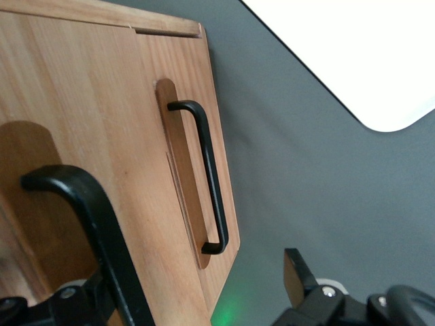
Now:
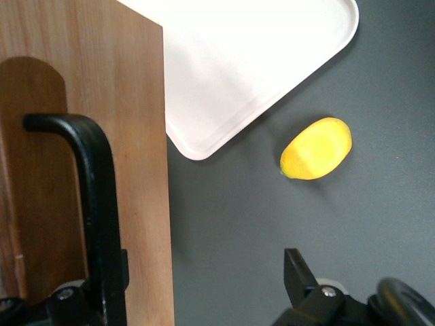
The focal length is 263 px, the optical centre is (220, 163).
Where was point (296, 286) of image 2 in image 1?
on the gripper
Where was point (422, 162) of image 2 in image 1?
out of view
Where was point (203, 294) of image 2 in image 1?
[375, 274]
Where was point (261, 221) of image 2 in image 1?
out of view
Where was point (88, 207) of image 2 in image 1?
on the gripper
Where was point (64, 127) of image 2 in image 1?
moved
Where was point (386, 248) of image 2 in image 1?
out of view
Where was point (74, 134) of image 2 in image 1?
moved
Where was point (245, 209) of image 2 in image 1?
out of view
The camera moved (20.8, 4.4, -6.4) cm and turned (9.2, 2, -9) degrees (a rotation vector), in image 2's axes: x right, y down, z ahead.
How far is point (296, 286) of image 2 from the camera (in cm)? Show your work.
In image 1: it moves with the camera, so can't triangulate
Estimated depth: about 11.3 cm
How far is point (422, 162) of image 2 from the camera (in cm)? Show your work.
In image 1: out of view, so can't triangulate
Estimated depth: about 27.9 cm
